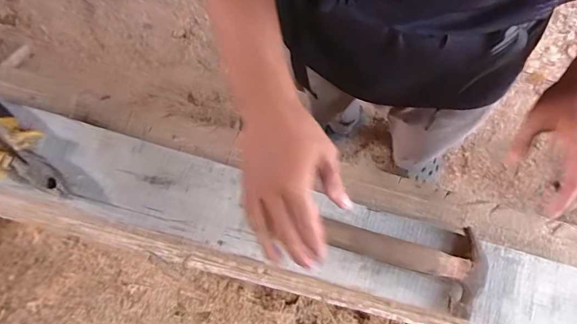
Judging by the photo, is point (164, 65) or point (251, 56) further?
point (164, 65)

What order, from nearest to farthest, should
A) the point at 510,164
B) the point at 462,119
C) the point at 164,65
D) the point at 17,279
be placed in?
the point at 462,119 → the point at 17,279 → the point at 510,164 → the point at 164,65

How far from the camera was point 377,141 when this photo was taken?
133.5cm

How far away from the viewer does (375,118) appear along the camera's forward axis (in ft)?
4.421

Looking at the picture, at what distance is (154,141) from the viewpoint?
573 millimetres

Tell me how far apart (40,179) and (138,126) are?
127 mm

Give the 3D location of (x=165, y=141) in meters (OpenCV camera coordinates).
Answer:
(-0.158, -0.029, 0.570)

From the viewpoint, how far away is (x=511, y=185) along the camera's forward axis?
4.127 feet

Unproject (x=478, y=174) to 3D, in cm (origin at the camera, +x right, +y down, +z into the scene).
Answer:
(63.1, 4.1, 128.0)

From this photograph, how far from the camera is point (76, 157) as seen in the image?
517 mm

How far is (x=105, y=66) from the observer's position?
1.451 meters

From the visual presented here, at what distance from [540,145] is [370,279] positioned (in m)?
1.125

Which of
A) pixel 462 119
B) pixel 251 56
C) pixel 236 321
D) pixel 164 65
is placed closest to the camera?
pixel 251 56

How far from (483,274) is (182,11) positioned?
140.1 cm

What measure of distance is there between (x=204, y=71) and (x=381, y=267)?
1154mm

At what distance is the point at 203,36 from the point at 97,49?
1.178ft

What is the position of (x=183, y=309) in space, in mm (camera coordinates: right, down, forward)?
(-153, 222, 673)

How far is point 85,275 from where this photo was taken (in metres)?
0.713

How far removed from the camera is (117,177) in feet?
1.685

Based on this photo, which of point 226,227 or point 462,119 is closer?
point 226,227

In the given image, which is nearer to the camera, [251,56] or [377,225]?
[251,56]

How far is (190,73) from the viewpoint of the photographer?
1.457 m

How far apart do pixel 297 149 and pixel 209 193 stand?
159 mm
